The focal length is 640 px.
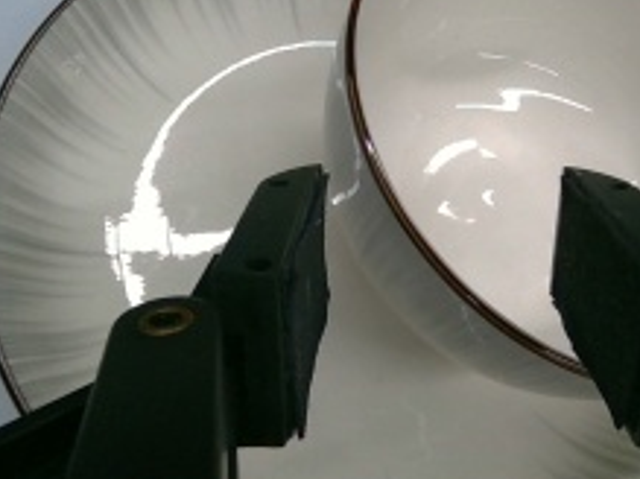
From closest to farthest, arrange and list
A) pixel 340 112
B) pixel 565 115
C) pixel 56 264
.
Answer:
pixel 340 112 < pixel 56 264 < pixel 565 115

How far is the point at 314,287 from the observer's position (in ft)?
0.30

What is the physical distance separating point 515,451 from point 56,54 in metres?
0.15

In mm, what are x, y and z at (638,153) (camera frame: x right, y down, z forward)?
(86, -23, 162)

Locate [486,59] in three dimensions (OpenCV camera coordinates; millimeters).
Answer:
(46, -49, 168)

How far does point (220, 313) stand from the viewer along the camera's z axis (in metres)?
0.08

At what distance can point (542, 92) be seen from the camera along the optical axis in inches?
6.73

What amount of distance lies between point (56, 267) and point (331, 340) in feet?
0.22

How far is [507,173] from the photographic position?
0.19 m

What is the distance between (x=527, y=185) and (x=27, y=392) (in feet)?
0.47

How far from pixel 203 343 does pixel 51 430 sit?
0.02 metres

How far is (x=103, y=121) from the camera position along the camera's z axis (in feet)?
0.54

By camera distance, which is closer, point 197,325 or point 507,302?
point 197,325

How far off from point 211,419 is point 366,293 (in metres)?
0.11

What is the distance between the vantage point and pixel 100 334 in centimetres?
14.9

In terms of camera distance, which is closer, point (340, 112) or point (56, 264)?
point (340, 112)

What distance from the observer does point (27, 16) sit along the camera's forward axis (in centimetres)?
18.8

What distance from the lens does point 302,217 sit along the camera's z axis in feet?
0.30

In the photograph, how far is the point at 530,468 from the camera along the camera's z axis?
0.15 metres

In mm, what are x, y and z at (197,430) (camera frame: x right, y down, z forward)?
(-11, 17, 59)

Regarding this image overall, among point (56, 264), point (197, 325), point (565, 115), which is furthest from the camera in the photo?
point (565, 115)

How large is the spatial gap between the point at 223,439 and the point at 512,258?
142 mm
